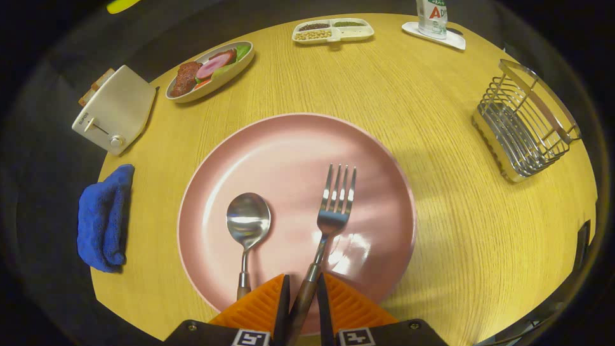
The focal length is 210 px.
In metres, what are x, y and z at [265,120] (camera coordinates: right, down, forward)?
(-0.041, -0.060, 0.198)

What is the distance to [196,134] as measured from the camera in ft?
0.877

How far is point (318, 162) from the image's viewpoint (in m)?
0.192

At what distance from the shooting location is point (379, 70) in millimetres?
252

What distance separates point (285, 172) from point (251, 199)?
0.044 metres

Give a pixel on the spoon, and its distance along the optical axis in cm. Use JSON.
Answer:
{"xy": [247, 225], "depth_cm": 17.2}

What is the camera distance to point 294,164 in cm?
19.8

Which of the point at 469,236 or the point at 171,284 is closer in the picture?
the point at 469,236

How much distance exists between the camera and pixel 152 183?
0.815 ft

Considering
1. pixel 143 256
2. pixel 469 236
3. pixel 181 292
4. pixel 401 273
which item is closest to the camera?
pixel 401 273

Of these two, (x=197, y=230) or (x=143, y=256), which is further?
(x=143, y=256)

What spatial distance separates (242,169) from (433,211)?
7.48 inches

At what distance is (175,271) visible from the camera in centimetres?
18.2

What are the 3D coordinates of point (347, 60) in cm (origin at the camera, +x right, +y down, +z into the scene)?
(6.1, -20.2, 27.5)

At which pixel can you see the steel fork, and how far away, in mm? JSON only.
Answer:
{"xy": [332, 213], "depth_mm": 162}

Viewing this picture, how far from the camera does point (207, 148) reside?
24.9 centimetres

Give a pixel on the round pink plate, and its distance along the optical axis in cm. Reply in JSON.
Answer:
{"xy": [288, 148], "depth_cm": 20.5}

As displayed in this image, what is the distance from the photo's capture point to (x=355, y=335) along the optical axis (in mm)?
56

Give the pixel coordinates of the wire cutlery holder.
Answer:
(522,124)

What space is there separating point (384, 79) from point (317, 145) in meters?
0.155

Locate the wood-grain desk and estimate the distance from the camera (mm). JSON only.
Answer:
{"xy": [465, 225], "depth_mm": 146}

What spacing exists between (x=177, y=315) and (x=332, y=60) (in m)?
0.461
